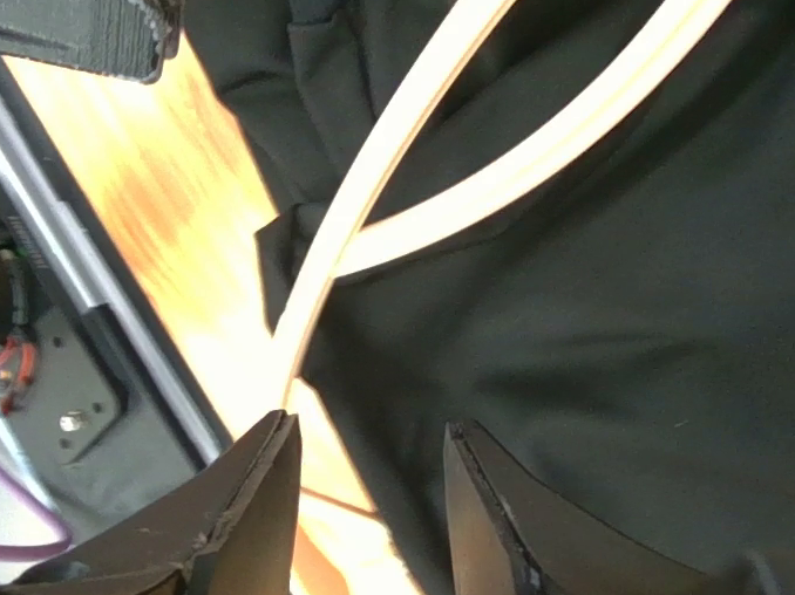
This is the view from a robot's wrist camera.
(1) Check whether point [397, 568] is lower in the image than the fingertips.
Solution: Yes.
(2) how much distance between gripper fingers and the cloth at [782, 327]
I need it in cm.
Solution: 11.4 centimeters.
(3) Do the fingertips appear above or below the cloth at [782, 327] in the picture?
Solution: Below.
